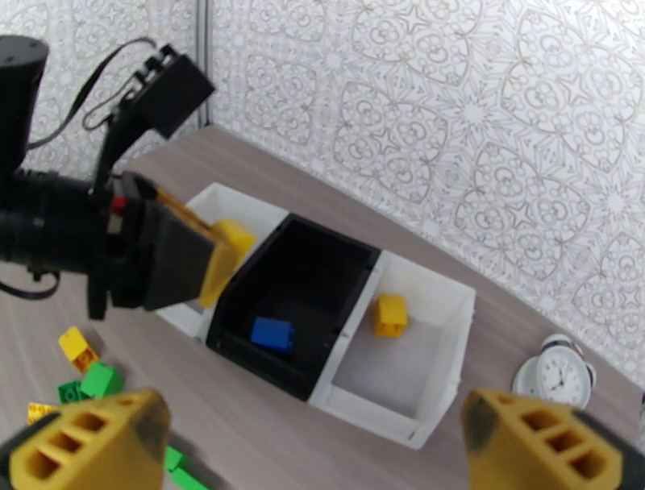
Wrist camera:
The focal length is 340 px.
Prompt: Where is the black container located at column 305, row 276 vertically in the frame compared to the green lego located at column 101, row 381, up or down?
Response: Up.

Prompt: Benchmarked against the black container located at column 305, row 276, is the green lego located at column 101, row 381 farther or closer from the viewer's standpoint?
Response: Closer.

Prompt: Tell me: right or left, which direction moves the gripper toward the yellow lego located at column 390, row 315?
Response: Right.

Prompt: the move from the black container located at column 305, row 276 to the blue lego located at column 274, row 334 in camera left/right, up/down, forward/back?
Response: Left 2.9 cm; down 5.2 cm; back 10.1 cm.

Prompt: Pick the blue lego located at column 274, row 334 as your reference: is the green lego located at column 101, row 381 to the left or to the right in the frame?
Response: Left.

